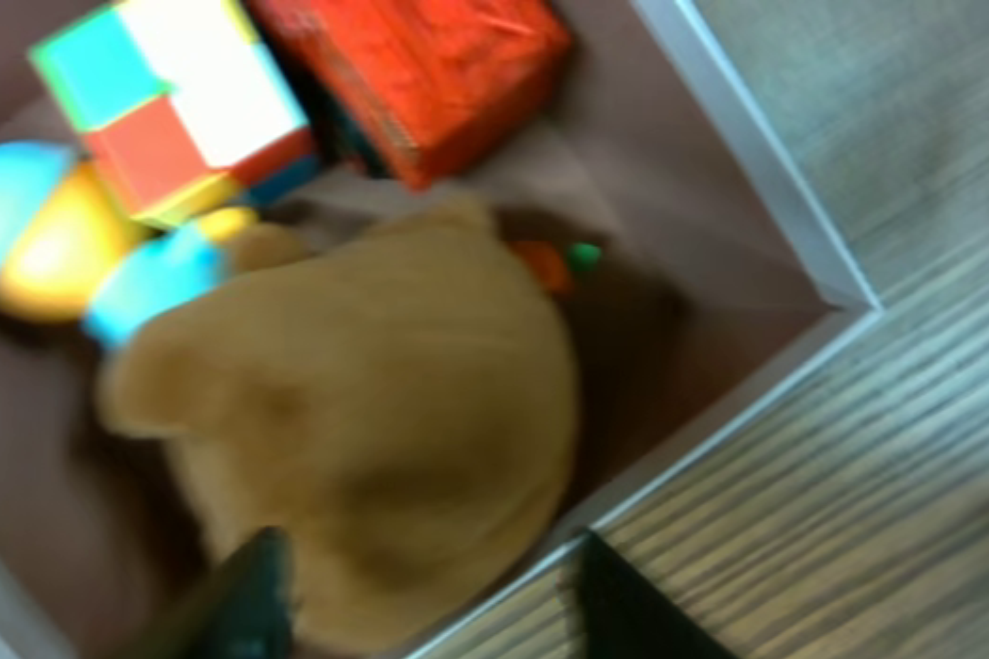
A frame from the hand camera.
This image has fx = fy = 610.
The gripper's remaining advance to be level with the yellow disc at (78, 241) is 3in.
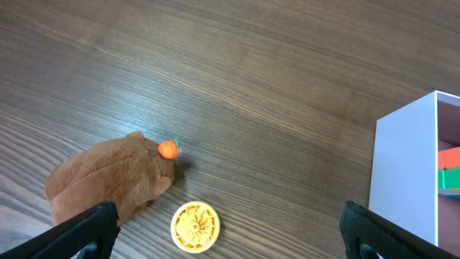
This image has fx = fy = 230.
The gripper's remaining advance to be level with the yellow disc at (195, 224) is 4in.
